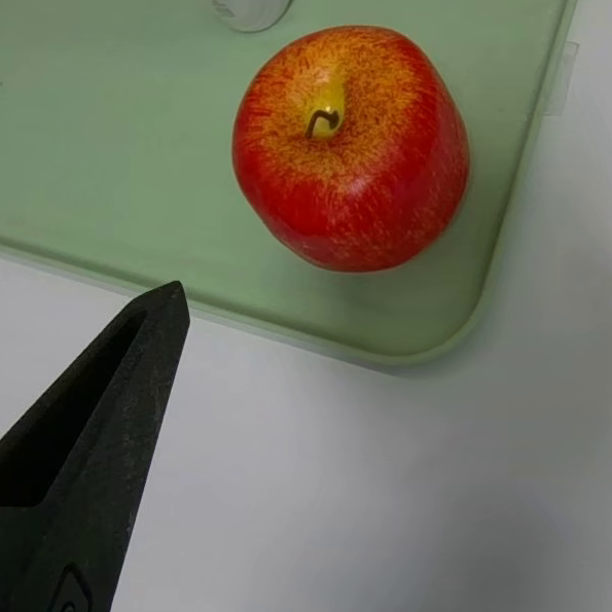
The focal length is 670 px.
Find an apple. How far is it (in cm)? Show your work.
Position in the image: (351, 136)
Edges: (282, 50), (422, 250)
Size in the image = sqrt((422 - 282)^2 + (250 - 50)^2) = 244 px
Real size: about 7.9 cm
Depth = focal length * real size / size in the image = 670 * 7.9 / 244 = 21.7 cm
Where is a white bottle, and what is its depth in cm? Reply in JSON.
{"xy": [250, 0], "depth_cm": 28.6}
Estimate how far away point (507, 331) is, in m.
0.246
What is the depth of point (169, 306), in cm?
11.1
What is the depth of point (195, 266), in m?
0.293
